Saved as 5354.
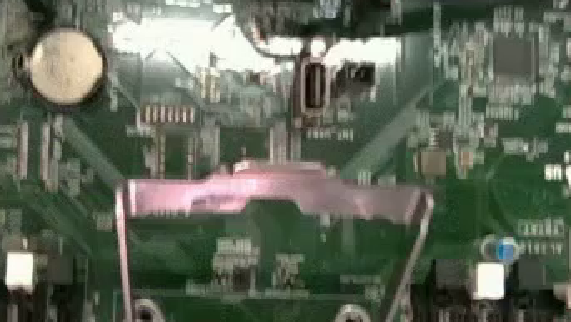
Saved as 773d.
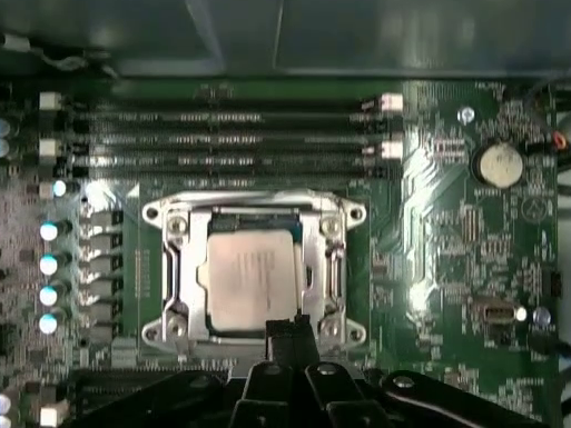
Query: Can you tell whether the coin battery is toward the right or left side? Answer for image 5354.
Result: left
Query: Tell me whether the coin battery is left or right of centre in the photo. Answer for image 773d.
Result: right
